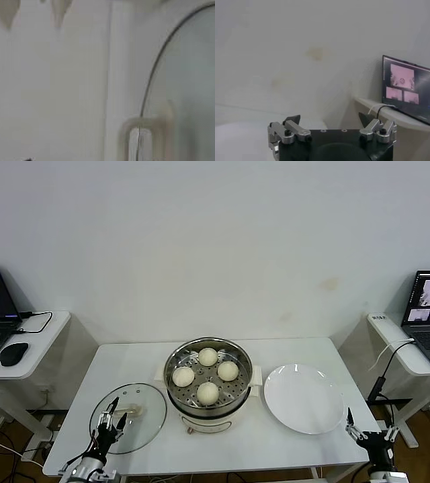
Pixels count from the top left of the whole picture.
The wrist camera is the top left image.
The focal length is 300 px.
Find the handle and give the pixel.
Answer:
(137, 152)

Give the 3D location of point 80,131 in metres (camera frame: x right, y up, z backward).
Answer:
(-0.058, -0.108, -0.621)

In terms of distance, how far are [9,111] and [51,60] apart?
13.8 centimetres

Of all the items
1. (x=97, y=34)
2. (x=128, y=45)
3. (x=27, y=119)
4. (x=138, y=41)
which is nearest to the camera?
(x=138, y=41)

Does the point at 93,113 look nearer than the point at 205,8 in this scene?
No

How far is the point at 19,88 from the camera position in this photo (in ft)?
1.995

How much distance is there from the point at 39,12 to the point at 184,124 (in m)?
0.435

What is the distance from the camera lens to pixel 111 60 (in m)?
0.629

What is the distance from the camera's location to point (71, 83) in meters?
0.630

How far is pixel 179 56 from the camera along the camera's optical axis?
1.109 feet

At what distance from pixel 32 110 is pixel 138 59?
0.266 m

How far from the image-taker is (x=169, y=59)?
360 millimetres

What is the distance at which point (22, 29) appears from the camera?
0.624 meters

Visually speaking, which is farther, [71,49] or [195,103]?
[71,49]

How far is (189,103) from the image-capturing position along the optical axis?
0.311 metres

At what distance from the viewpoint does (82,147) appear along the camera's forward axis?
61.8cm

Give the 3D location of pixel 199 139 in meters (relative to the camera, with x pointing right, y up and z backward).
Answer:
(0.085, -0.056, -0.288)

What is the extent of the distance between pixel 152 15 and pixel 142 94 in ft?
0.360
